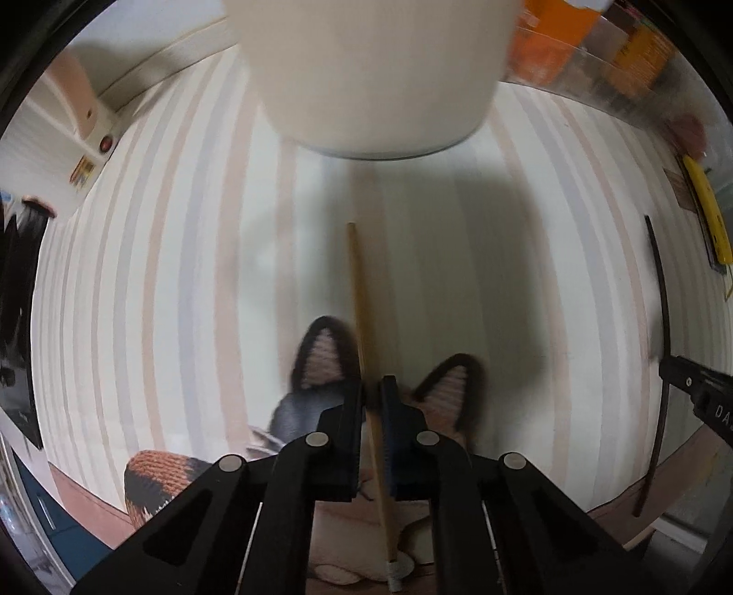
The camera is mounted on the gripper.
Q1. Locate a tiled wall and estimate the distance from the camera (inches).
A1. No tiled wall in view.

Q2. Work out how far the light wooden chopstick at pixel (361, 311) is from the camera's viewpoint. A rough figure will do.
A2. About 5 inches.

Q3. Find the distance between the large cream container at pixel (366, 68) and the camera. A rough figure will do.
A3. About 3 inches.

